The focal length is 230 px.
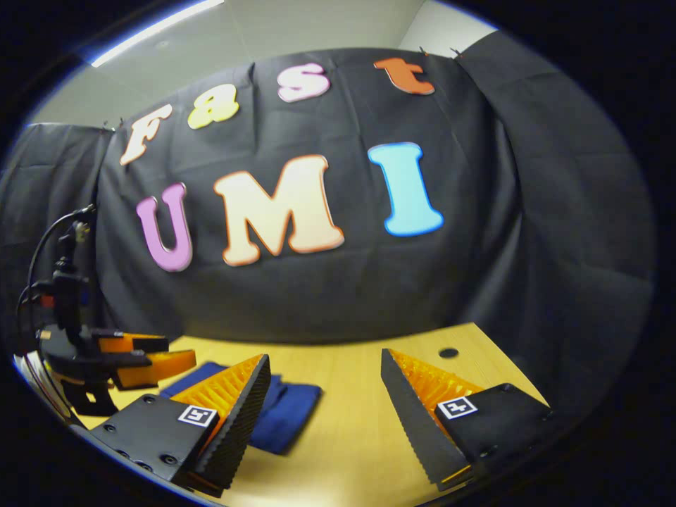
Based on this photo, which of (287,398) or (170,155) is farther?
(170,155)

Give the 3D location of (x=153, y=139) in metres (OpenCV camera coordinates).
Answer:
(-0.768, -0.569, 0.592)

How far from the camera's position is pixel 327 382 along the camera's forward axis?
46.8cm

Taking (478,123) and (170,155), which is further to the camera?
(170,155)

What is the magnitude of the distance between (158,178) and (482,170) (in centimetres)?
111.8

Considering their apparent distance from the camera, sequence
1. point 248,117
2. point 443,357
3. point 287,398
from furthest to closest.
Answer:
point 248,117, point 443,357, point 287,398

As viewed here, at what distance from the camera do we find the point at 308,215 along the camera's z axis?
1.976 ft

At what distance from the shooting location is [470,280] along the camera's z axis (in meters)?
0.58

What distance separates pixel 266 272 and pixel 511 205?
776mm

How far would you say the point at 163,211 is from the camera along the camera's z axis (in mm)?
616

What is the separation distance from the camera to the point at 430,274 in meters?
0.59

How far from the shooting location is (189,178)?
2.021ft

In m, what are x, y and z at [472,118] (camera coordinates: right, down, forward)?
(0.433, -0.480, 0.490)

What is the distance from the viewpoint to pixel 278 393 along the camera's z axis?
401mm

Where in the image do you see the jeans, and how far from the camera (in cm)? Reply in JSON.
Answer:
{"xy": [286, 416], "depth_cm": 32.3}

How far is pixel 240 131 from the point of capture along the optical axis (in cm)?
60.0

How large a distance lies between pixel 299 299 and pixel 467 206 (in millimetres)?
567

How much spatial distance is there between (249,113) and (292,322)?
0.82m
